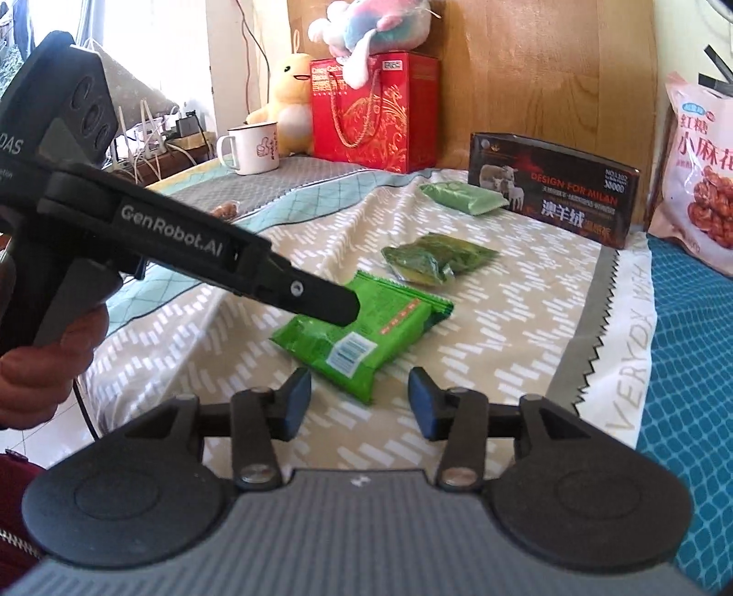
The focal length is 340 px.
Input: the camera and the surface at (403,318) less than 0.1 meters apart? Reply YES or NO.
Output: NO.
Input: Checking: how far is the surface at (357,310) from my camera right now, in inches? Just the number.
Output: 5.9
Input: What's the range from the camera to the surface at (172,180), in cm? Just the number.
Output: 56.0
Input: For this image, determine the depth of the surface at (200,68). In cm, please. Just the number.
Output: 68.5
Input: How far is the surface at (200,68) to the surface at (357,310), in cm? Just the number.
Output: 90.1
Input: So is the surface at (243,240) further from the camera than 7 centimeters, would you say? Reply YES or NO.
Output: YES.
